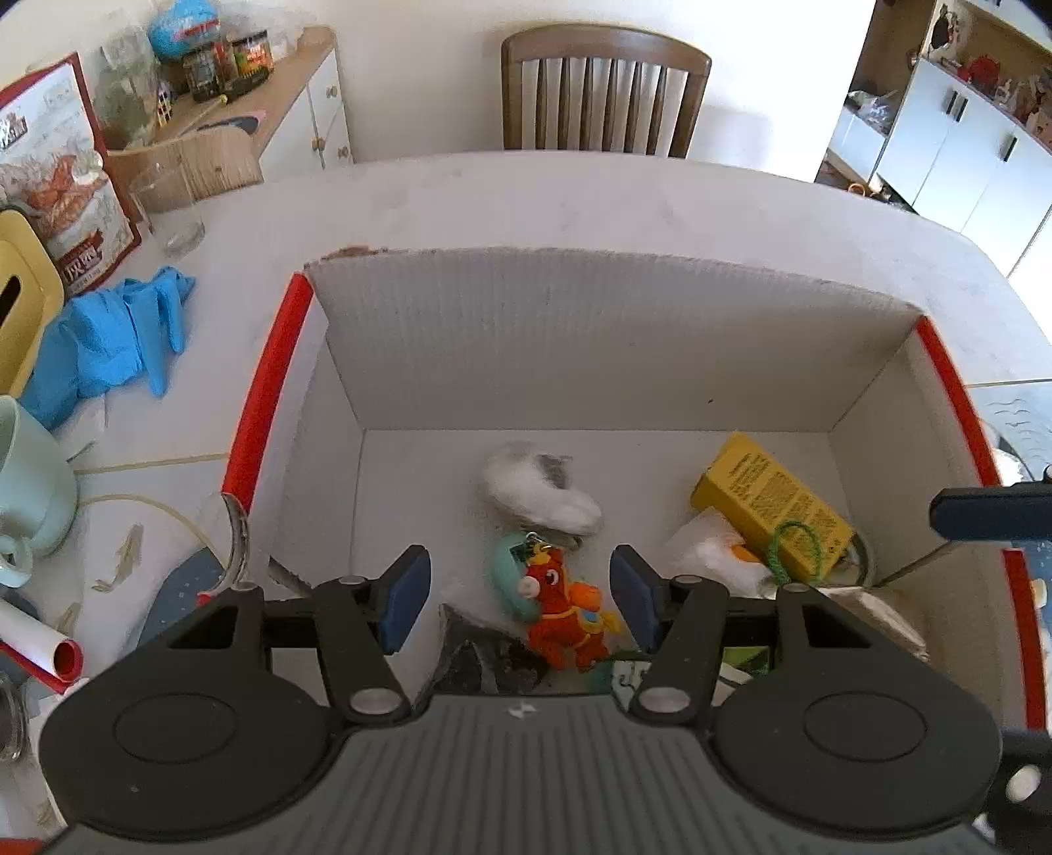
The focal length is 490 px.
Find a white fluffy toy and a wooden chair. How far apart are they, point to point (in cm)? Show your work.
White fluffy toy: at (540, 487), depth ≈ 19.4 cm
Wooden chair: at (606, 43), depth ≈ 68.3 cm
Offset across the image ≈ 77.8 cm
Depth offset = 68.3 - 19.4 = 48.9 cm
Distance = √(offset across the image² + depth offset²) = √(77.8² + 48.9²) = 91.9 cm
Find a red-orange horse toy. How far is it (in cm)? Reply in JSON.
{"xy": [566, 609], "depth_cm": 17.2}
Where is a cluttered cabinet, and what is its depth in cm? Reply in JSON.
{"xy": [277, 86], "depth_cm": 46.0}
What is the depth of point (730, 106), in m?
0.871
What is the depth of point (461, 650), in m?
0.176
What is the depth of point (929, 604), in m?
0.152
